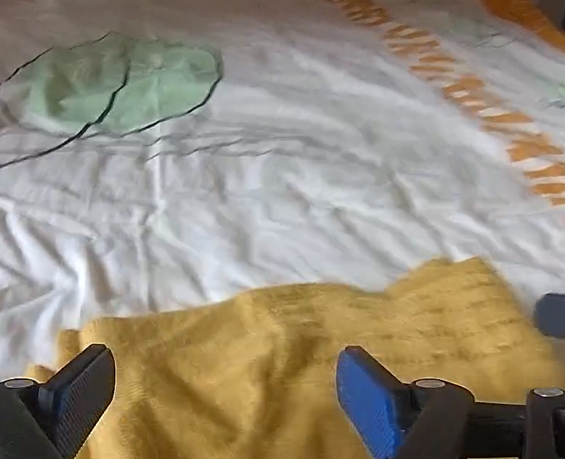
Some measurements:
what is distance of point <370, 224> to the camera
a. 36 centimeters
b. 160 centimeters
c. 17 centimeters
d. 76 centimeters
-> a
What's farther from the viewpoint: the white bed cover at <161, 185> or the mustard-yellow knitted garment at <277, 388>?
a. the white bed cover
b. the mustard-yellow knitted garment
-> a
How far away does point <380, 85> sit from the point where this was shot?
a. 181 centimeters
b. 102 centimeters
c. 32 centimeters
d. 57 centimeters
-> d
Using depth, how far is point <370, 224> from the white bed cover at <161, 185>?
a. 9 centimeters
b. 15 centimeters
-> b
